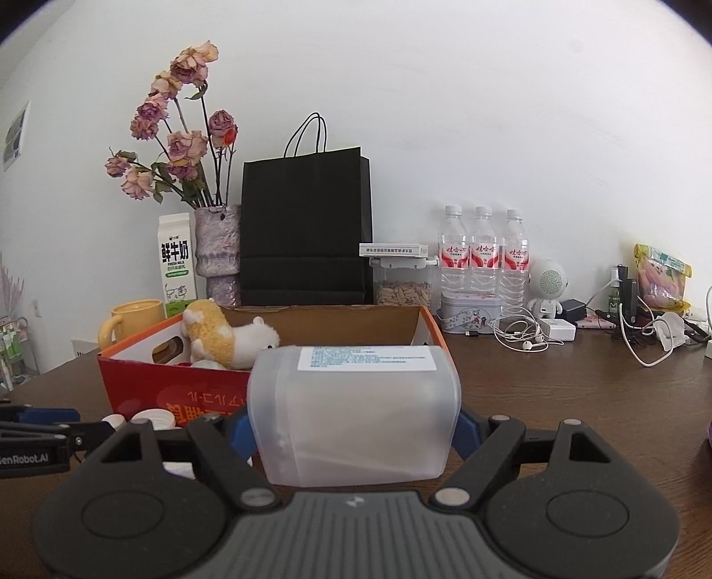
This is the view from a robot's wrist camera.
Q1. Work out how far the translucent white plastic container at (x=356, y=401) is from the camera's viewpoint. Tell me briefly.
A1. The translucent white plastic container at (x=356, y=401) lies at roughly 11.1 cm from the camera.

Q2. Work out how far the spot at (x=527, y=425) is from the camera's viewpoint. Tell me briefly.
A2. The spot at (x=527, y=425) lies at roughly 27.5 cm from the camera.

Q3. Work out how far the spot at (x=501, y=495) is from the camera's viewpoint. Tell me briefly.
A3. The spot at (x=501, y=495) lies at roughly 5.4 cm from the camera.

